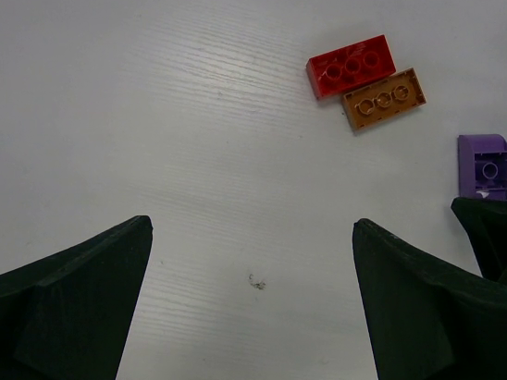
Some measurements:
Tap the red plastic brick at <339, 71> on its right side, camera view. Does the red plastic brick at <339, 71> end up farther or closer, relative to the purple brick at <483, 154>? Farther
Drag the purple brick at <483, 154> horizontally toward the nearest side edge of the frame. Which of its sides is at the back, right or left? Left
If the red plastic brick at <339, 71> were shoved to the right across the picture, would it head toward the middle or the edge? The edge
